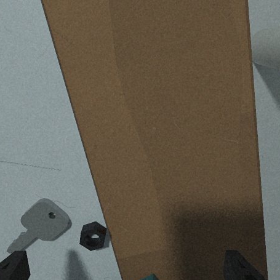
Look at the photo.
Horizontally, the nut is offset from the gripper to the left.
To be in line with the key, the fingertips should slide 48 millimeters to the left.
Along where the gripper points, the separation between its tips and the nut is 34 millimeters.
